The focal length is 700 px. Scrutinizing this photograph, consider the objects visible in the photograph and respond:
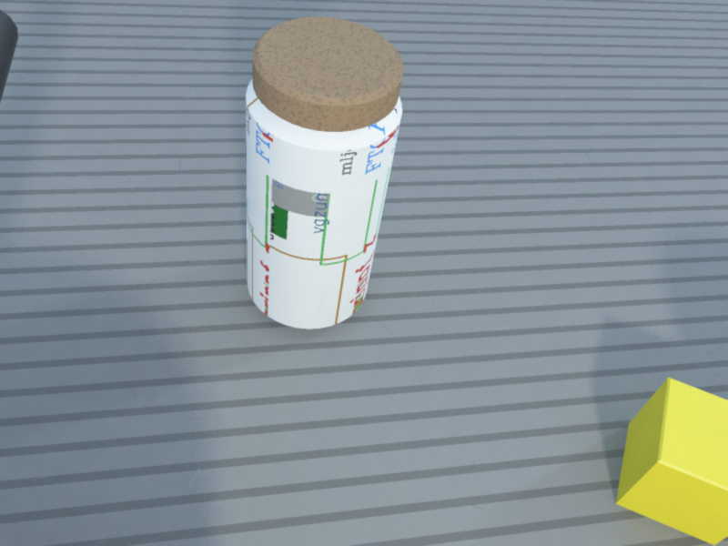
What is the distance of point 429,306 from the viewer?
363mm

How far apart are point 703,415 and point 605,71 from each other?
12.79 inches

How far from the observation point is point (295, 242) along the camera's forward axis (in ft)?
0.957

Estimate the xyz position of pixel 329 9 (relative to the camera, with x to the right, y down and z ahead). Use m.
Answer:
(-0.026, -0.203, 0.540)

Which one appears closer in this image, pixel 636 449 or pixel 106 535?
pixel 106 535

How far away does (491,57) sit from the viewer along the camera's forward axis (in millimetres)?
524

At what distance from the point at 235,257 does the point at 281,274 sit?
6.6cm

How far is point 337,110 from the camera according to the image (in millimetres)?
243

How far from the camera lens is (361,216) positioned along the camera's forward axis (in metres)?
0.288

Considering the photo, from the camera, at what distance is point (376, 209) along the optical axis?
0.969 ft

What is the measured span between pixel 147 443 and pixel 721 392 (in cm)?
27.5

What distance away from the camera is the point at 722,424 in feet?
0.939

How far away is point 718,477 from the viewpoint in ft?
0.887

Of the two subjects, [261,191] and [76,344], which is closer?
[261,191]

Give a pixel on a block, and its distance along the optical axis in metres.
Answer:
(679, 461), 0.273 metres

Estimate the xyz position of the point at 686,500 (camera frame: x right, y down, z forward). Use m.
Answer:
(0.130, 0.092, 0.282)

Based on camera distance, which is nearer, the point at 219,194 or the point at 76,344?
the point at 76,344

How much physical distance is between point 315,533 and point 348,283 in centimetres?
10.8
